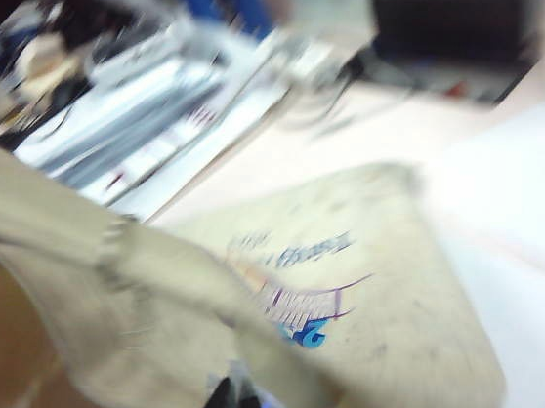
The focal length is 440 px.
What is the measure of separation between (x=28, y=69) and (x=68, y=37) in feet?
0.548

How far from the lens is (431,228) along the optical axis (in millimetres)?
408

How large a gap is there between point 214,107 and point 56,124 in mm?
291

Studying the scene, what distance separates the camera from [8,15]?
106.9 centimetres

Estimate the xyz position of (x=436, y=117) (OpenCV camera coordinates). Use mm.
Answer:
(195, -103, 532)

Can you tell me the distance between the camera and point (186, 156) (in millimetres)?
644

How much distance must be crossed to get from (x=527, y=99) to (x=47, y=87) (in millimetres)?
969

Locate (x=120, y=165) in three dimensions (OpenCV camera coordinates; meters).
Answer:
(-0.232, -0.059, 0.684)

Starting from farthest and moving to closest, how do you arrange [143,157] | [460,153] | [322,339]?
[143,157] → [460,153] → [322,339]

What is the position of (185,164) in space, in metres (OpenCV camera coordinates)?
(-0.125, -0.056, 0.636)

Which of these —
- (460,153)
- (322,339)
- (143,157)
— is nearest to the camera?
(322,339)

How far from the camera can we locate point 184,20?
2.886ft

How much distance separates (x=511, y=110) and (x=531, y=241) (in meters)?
0.193

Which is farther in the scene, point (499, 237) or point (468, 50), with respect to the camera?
point (468, 50)

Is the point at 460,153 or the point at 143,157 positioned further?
the point at 143,157

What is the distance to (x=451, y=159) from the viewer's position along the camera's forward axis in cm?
47.2

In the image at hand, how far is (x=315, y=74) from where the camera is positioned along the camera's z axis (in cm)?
65.0

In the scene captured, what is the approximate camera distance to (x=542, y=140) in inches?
17.49

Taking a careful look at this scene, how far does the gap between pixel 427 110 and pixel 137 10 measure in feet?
2.215

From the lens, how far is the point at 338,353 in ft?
1.041

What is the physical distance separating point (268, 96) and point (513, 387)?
50.0 cm

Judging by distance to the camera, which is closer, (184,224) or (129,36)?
(184,224)

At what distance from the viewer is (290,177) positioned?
1.827ft
